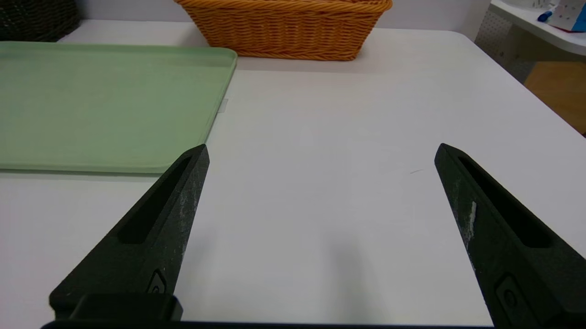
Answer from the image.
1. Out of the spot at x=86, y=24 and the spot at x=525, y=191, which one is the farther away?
the spot at x=86, y=24
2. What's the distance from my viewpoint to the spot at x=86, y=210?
around 23.4 cm
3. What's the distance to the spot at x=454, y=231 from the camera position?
around 22.7 cm
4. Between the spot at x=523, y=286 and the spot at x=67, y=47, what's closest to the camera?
the spot at x=523, y=286
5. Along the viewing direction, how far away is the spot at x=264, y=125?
around 32.3 cm
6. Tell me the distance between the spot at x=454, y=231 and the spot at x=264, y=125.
around 20.6 cm
